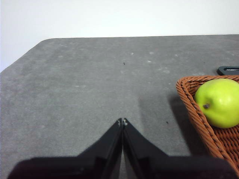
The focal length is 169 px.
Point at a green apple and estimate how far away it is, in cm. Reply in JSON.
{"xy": [220, 102], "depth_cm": 22.6}
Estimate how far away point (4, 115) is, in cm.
31.5
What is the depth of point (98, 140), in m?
0.095
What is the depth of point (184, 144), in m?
0.256
